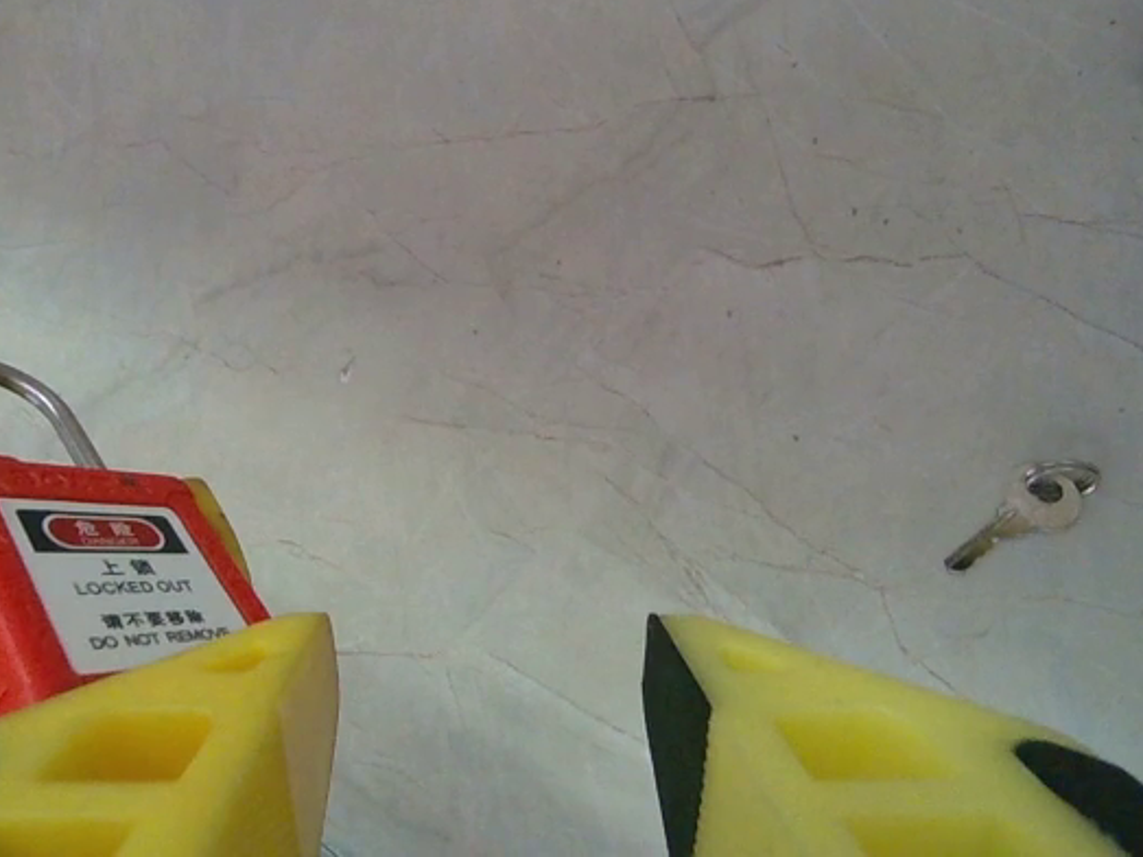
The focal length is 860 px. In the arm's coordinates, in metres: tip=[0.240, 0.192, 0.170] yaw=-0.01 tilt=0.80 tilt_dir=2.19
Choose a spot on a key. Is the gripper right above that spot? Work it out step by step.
Key: at (1047, 508)
Going straight down, the gripper lands at: (806, 547)
Error right in the picture ≈ 0.055 m
Error up in the picture ≈ 0.011 m
Picture right, in the arm's axes = (cos(yaw), sin(yaw)) = (cos(-0.01), sin(-0.01)) = (1.000, -0.010)
Picture up, in the arm's axes = (-sin(yaw), cos(yaw)) = (0.010, 1.000)
Move = error right × picture right + error up × picture up = 0.055 × (1.000, -0.010) + 0.011 × (0.010, 1.000) = (0.055, 0.010) m
Target = tip + move = (0.240, 0.192) + (0.055, 0.010) = (0.295, 0.202) m
Length of the move = √(0.055² + 0.010²) = 0.056 m
Lined up (within 0.02 m)? 0.056 ≥ 0.02, so no
